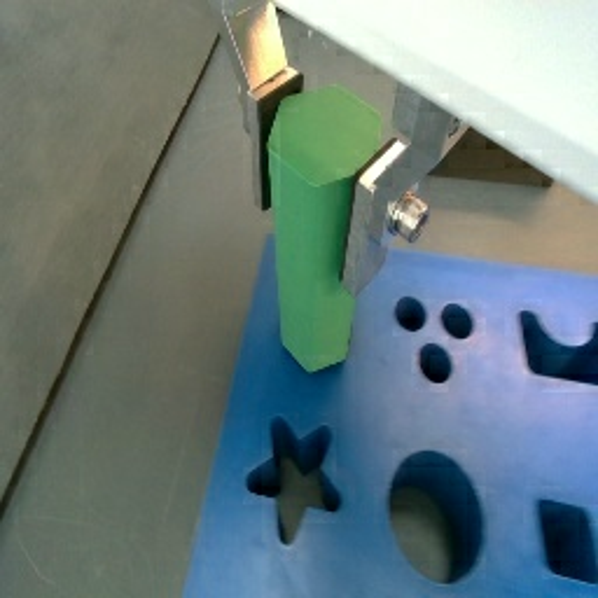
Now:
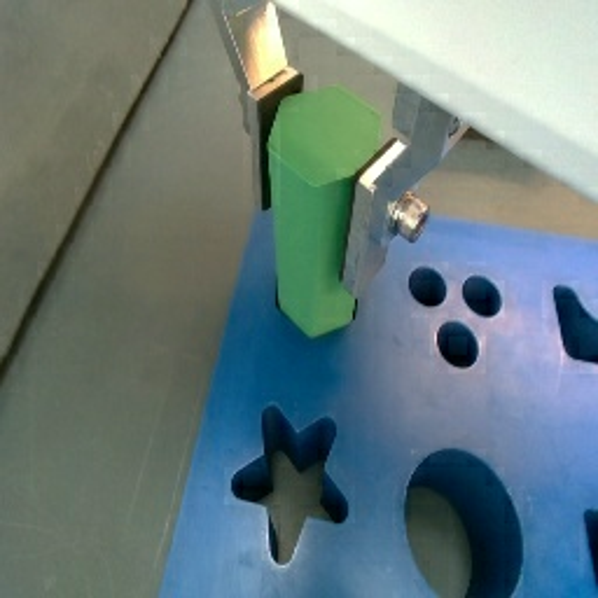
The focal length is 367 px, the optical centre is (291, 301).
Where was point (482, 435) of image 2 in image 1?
[453, 440]
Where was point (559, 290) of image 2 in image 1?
[525, 314]
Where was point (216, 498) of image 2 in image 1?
[233, 493]
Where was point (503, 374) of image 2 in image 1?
[473, 388]
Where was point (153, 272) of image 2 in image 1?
[178, 302]
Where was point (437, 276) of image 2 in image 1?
[419, 305]
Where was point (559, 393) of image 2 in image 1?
[521, 403]
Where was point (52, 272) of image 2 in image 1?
[93, 304]
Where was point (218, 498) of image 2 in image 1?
[235, 493]
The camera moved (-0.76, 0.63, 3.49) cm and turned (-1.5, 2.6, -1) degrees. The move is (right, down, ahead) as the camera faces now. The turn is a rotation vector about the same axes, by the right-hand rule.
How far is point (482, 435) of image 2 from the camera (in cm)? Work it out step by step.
Same point in image 1: (453, 440)
Lens distortion: small, but non-square pixels can throw off triangulation
Depth ~ 14.9 cm
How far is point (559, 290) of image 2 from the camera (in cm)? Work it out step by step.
Same point in image 1: (525, 314)
Lens distortion: small
Without the rotation = (525, 314) rotated by (1.5, -2.6, 1) degrees = (502, 308)
Shift in x = 502 - 559 = -57 px
Pixels from centre = 502 - 291 = 211 px
Depth = (focal length * move right - pixels from centre * move ahead) / shift = (367 * (-0.76) - 211 * 3.49) / (-57) = (-278.92 - 736.39) / (-57) = -1015.31 / (-57) = 17.8 cm
